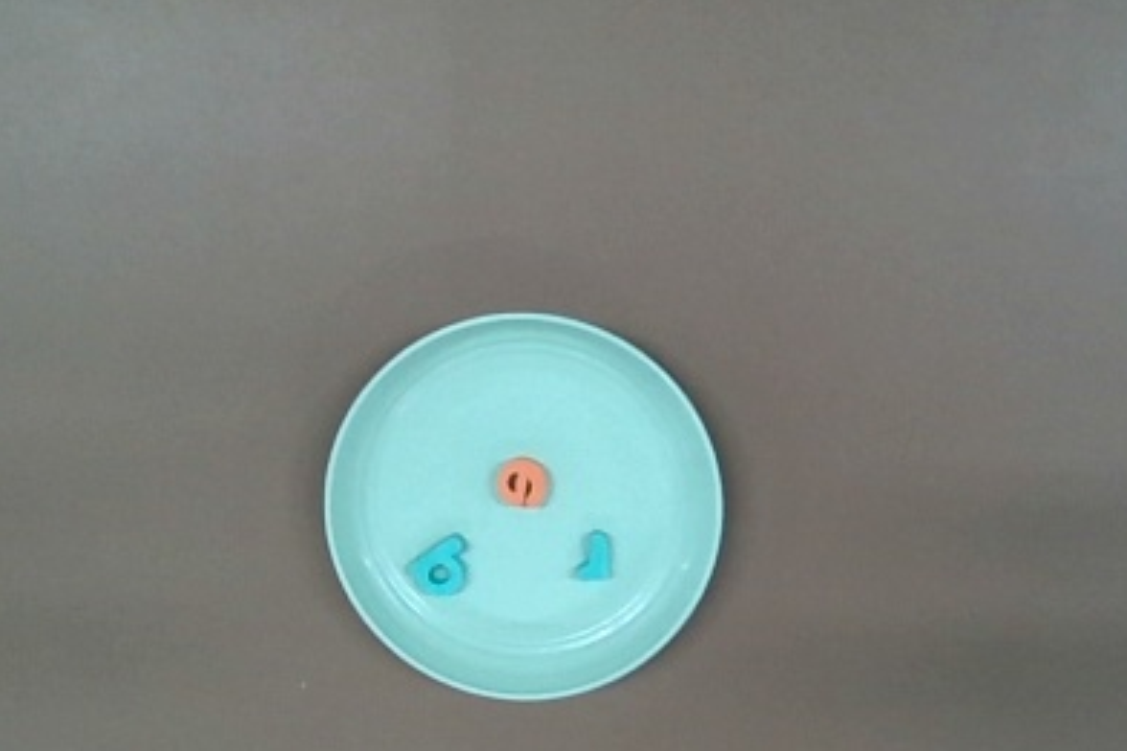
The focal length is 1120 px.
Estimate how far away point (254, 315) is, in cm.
56.7
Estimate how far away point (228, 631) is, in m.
0.60
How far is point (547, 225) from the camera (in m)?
0.56
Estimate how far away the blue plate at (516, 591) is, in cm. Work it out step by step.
Physical span ≈ 19.8 cm
Edge pixels: (326, 506), (720, 506)
Span in pixels = 720 - 326 = 394 px
Depth = focal length × physical span / span in pixels = 1120 × 19.8 / 394 = 56.3 cm
